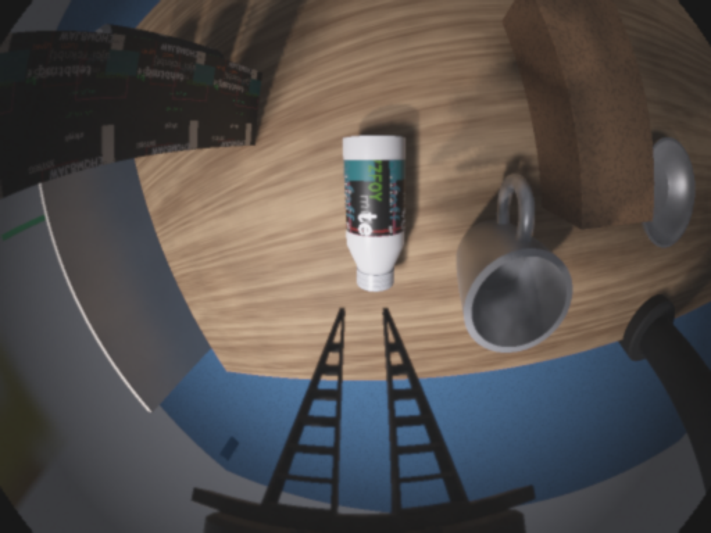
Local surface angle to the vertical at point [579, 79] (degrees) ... 90
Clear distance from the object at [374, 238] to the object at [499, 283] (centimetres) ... 4.3
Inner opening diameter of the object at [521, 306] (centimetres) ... 6.4
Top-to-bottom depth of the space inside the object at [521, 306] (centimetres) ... 7.2
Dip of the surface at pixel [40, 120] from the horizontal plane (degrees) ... 90
